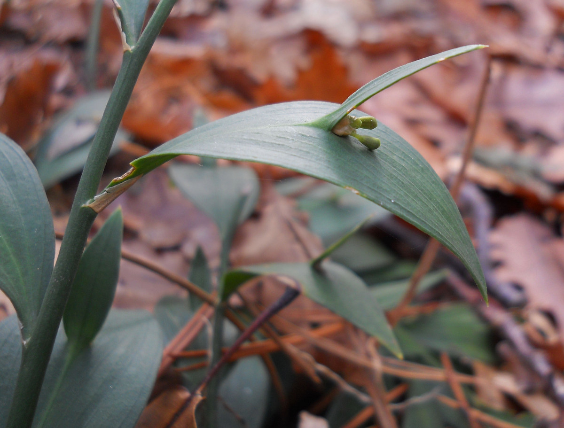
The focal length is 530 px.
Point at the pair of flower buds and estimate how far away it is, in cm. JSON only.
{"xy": [355, 125], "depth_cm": 10.8}
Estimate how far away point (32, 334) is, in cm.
11.8
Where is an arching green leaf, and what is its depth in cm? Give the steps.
Pixel: (331, 163)
Endpoints: (159, 146), (455, 206)
Span in pixels = √((455 - 159)² + (206 - 146)²) = 302 px
Real span ≈ 6.2 cm
Distance from the camera = focal length × real span / span in pixels = 530 × 6.2 / 302 = 10.9 cm
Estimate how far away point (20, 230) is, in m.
0.127
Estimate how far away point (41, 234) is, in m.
0.128
